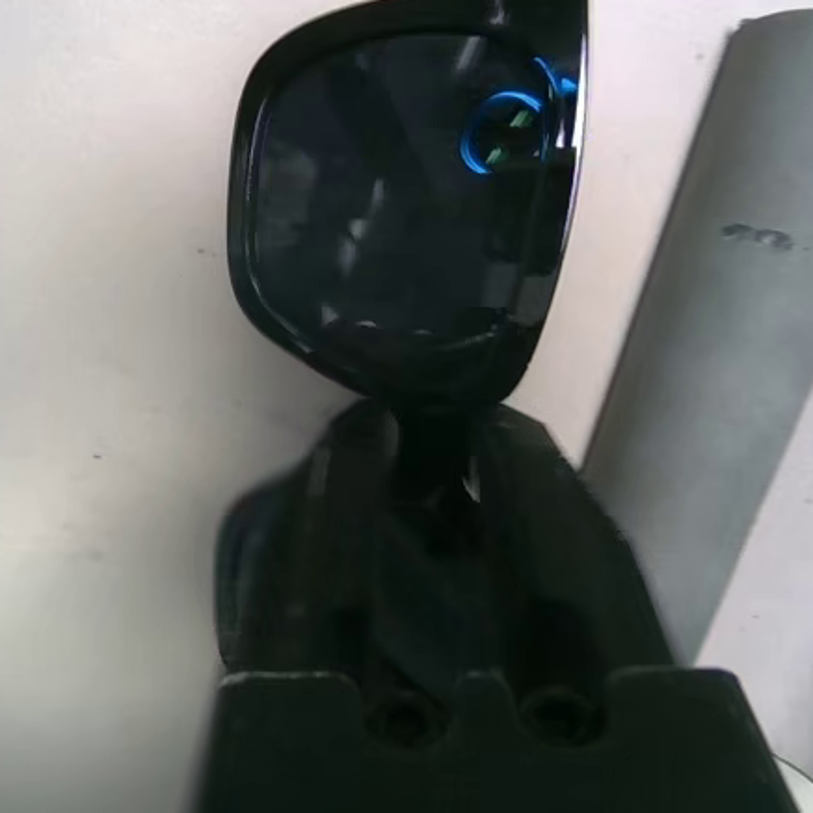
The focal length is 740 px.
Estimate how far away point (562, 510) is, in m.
0.092
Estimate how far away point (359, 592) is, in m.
0.080
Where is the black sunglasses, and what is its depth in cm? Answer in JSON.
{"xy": [399, 199], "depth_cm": 11.2}
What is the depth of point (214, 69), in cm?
11.2
